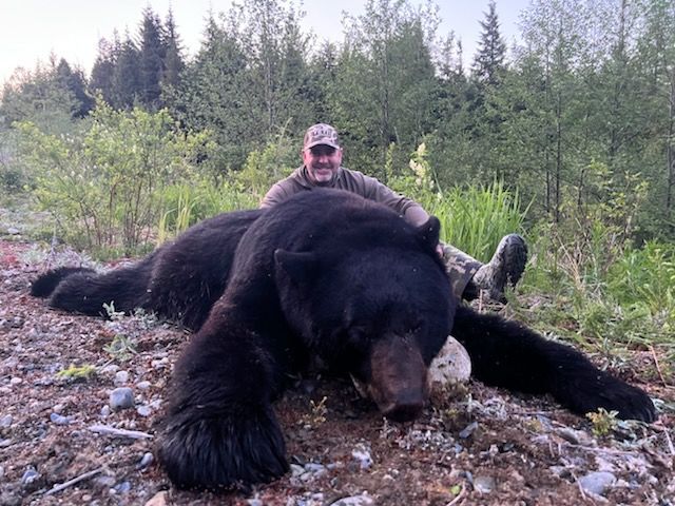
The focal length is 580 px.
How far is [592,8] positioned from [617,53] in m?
1.54

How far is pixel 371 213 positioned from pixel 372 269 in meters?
0.37

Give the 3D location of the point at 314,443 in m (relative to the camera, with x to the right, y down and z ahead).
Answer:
(-0.06, 0.48, 1.44)

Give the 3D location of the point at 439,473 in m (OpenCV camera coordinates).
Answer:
(0.23, 0.49, 1.29)

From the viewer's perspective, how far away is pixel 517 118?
16328mm

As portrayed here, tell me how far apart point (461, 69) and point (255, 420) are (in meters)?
26.8

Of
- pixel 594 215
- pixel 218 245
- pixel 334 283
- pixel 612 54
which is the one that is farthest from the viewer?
pixel 612 54

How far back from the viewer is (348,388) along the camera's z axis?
181 centimetres

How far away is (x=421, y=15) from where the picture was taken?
65.7 ft

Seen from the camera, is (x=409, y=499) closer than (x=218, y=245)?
Yes

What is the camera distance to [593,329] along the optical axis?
248 centimetres

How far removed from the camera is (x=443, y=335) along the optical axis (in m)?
1.69

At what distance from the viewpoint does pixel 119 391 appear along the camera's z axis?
65.7 inches

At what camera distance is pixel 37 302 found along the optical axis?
126 inches

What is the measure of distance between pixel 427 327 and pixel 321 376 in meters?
0.46

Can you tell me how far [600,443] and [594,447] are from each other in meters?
0.06

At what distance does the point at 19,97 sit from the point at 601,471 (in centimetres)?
2836

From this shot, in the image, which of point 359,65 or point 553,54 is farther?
point 359,65

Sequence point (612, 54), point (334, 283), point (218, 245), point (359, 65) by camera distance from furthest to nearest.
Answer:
point (359, 65)
point (612, 54)
point (218, 245)
point (334, 283)

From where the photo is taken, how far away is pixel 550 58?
52.3 ft

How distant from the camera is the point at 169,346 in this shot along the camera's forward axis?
2.28m

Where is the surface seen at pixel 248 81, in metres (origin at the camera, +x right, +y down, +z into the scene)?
(-2.70, -5.19, 17.44)
